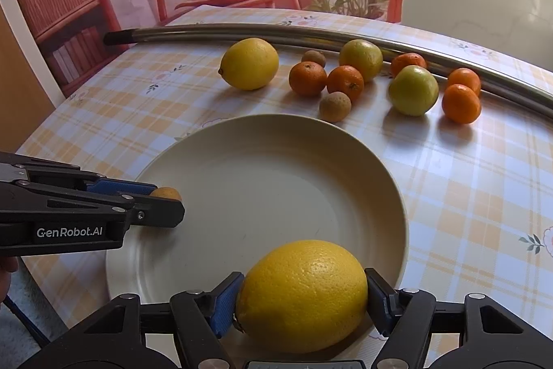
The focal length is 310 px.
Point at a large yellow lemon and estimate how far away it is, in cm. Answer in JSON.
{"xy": [302, 297], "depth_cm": 10.8}
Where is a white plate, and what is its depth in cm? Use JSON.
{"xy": [260, 183], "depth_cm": 22.7}
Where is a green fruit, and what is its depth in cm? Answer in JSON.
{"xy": [414, 91], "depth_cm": 23.7}
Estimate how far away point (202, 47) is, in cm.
39.7
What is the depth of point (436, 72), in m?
0.29
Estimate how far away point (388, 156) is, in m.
0.24
